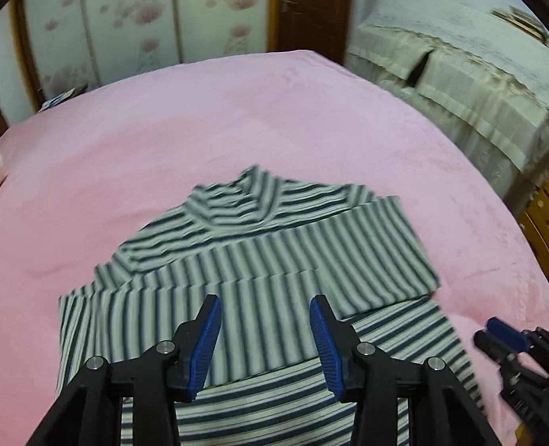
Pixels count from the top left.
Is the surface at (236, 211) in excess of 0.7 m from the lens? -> No.
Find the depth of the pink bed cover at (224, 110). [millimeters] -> Approximately 590 mm.
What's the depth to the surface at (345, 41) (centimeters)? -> Approximately 221.6 cm.
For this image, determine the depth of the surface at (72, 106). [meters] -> Approximately 0.802 m.
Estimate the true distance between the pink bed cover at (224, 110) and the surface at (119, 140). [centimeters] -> Approximately 28.8 cm.
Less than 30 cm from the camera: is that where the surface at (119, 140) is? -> No.
